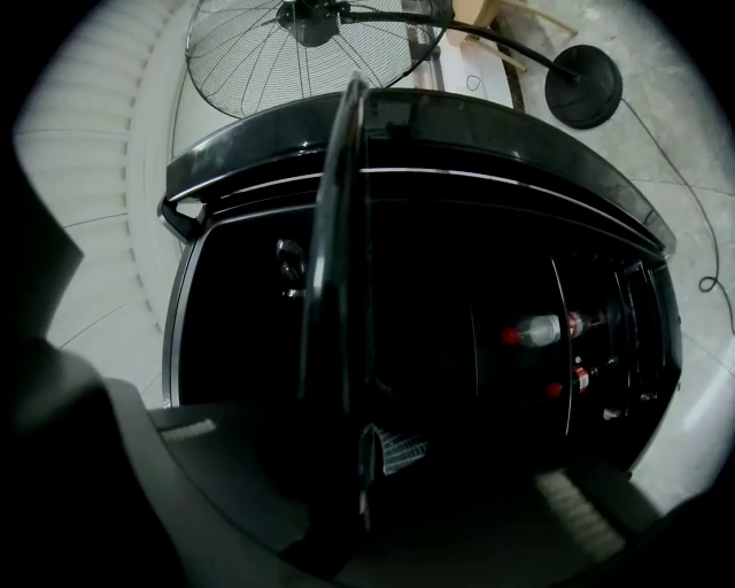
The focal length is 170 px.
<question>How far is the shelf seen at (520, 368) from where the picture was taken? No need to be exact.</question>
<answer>It's 306 mm away.</answer>
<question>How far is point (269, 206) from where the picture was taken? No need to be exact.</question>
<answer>It's 118 mm away.</answer>
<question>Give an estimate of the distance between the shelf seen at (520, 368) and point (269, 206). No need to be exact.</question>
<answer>Estimated: 531 mm.</answer>
